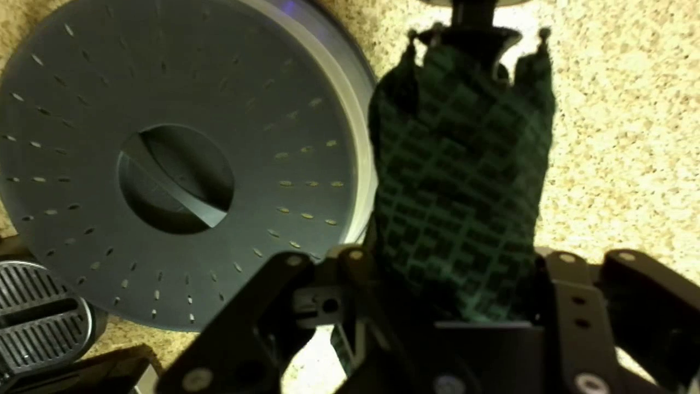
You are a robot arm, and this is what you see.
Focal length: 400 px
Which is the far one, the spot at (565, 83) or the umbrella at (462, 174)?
My answer is the spot at (565, 83).
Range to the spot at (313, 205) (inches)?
Depth: 9.4 inches.
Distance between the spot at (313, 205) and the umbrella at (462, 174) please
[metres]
0.144 metres or so.
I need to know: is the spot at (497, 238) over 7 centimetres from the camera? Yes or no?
Yes
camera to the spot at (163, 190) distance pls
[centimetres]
23.3 centimetres or so.
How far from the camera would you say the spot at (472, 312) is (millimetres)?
I'd say 110 millimetres.
